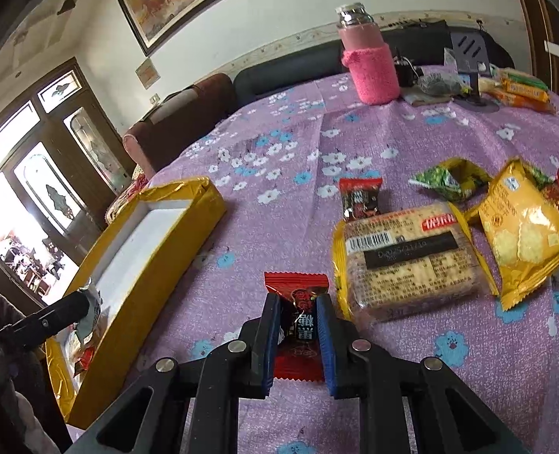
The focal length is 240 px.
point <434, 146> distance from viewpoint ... 21.1 cm
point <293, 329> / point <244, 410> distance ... 6.7 cm
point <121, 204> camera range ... 207.4 cm
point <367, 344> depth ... 7.6 cm
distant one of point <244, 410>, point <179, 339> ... Point <179, 339>
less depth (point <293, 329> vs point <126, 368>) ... Point <293, 329>
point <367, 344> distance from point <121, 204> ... 261.7 cm
